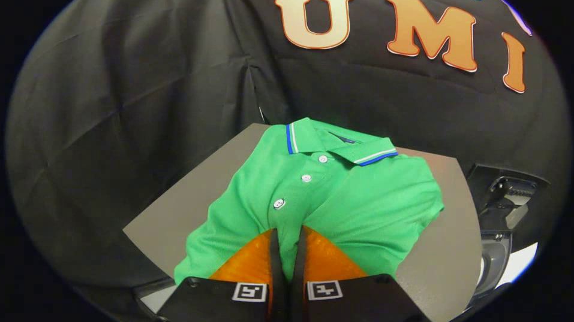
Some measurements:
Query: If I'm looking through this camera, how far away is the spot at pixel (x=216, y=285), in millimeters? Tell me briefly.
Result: Roughly 64 mm from the viewpoint.
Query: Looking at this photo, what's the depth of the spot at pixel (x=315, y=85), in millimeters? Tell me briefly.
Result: Estimated at 865 mm.
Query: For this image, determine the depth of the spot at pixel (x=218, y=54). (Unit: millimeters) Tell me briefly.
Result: Roughly 749 mm.
